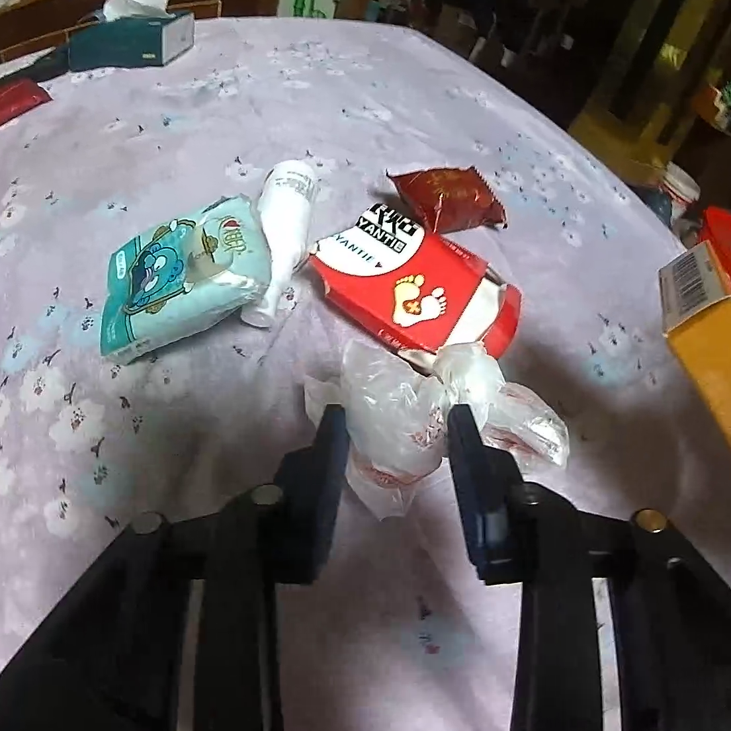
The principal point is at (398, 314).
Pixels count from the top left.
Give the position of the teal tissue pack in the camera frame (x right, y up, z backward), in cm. [-7.9, 1.3, -13.4]
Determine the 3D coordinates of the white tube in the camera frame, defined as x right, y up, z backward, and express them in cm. [-5.1, 3.7, -17.8]
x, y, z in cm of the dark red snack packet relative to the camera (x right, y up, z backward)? [2.7, 6.2, -21.7]
